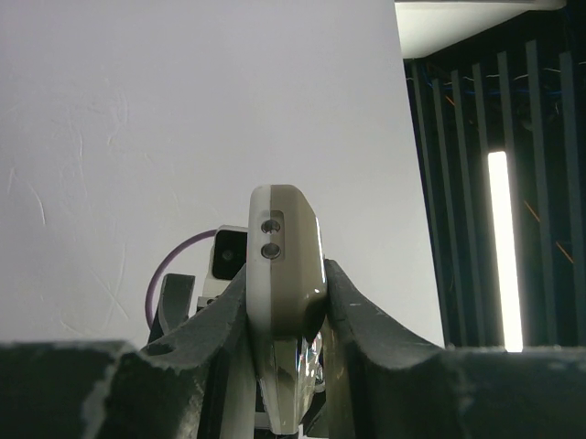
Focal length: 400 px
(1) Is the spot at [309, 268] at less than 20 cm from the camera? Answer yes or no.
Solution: Yes.
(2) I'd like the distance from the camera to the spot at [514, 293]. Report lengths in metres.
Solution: 2.131 m.
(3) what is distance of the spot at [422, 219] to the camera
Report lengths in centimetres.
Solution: Somewhere near 92.1 cm.
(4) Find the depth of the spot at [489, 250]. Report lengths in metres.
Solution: It's about 2.259 m away.
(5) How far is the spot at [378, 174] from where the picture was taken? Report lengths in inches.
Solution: About 34.2 in.
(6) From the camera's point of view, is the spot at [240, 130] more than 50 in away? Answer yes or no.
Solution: No.
